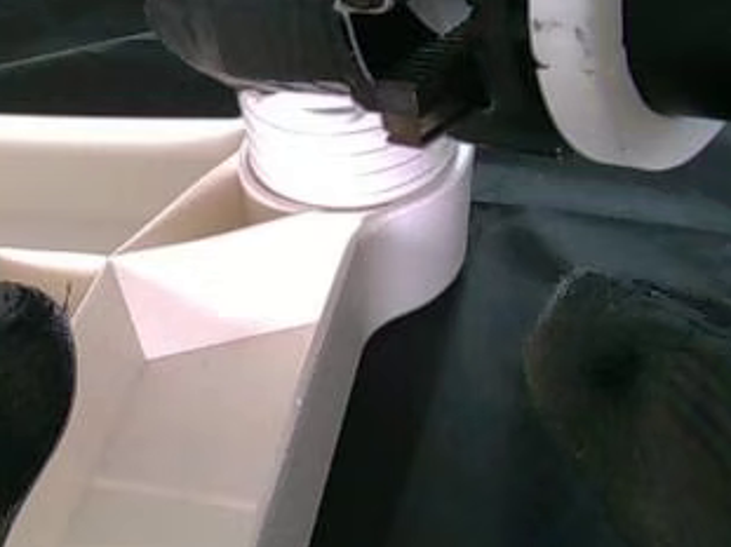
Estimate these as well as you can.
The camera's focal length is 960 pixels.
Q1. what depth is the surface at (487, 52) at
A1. around 14.1 cm

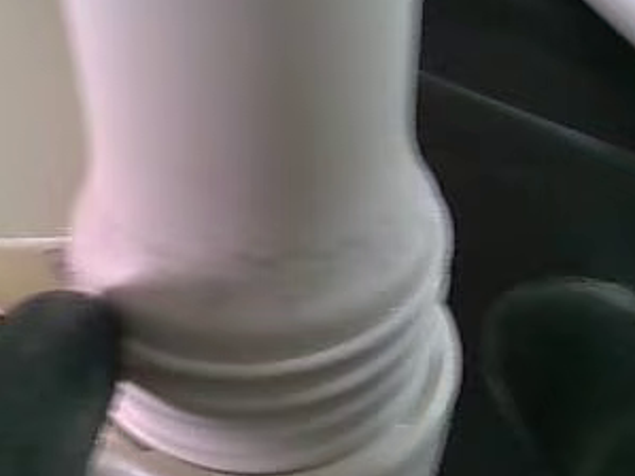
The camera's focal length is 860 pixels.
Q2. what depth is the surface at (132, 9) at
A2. around 7.1 cm

